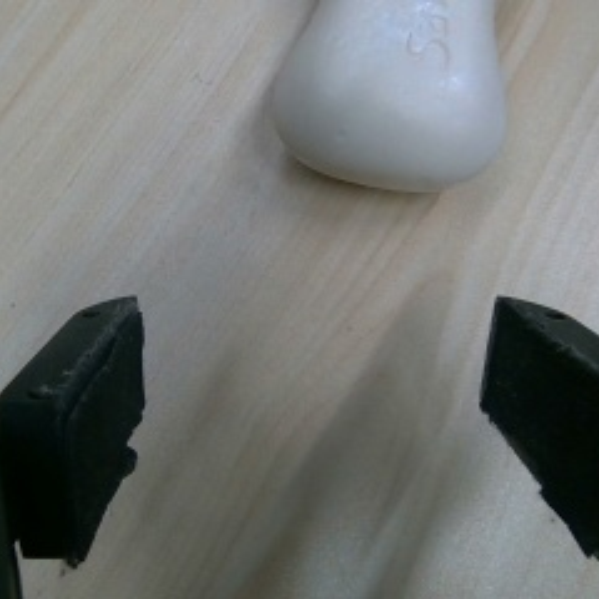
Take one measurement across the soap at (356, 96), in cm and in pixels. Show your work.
Real span ≈ 5.1 cm
Endpoints: (270, 96), (505, 96)
Apparent span = 505 - 270 = 235 px
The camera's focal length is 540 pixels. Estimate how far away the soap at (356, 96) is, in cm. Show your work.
Depth = focal length · real span / apparent span = 540 · 5.1 / 235 = 11.7 cm
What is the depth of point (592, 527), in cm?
7.2
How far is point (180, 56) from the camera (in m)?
0.149
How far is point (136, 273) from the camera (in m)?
0.138
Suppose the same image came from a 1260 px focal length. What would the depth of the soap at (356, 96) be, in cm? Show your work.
Depth = focal length · real span / apparent span = 1260 · 5.1 / 235 = 27.3 cm
